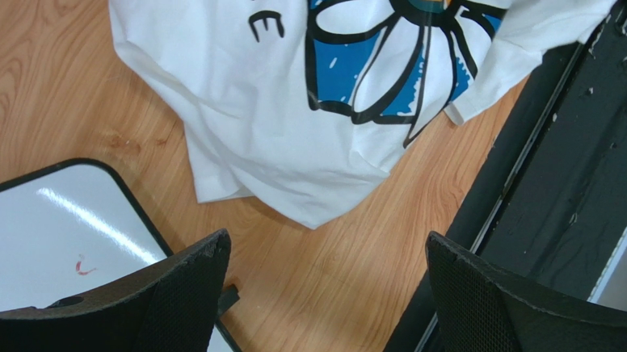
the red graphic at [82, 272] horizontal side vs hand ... Left
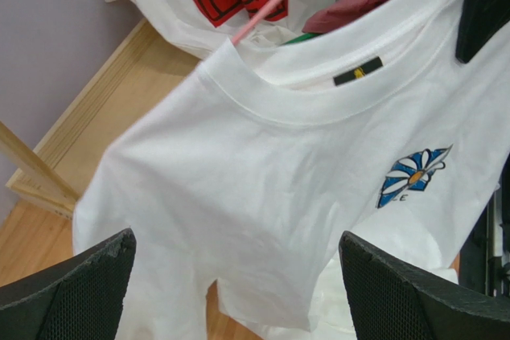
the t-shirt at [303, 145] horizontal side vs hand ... Right
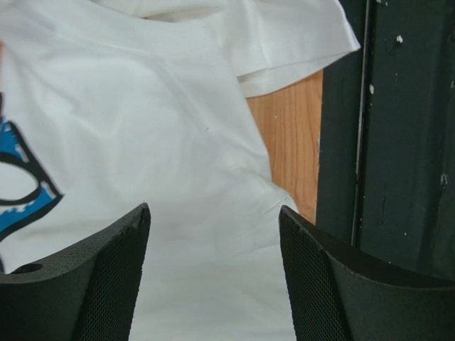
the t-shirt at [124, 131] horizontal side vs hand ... Left
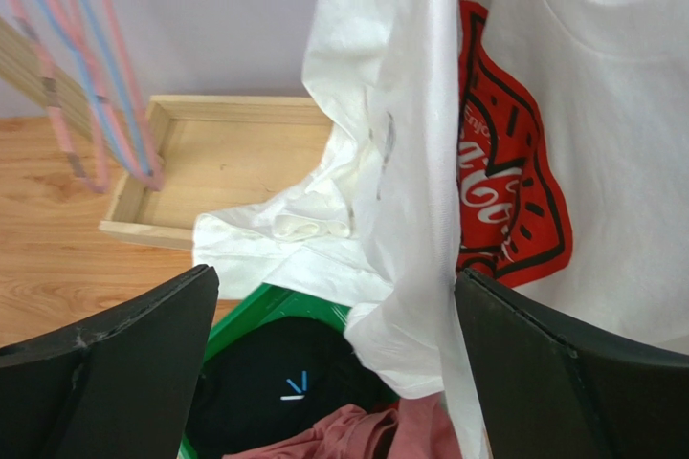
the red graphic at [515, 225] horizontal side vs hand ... Right
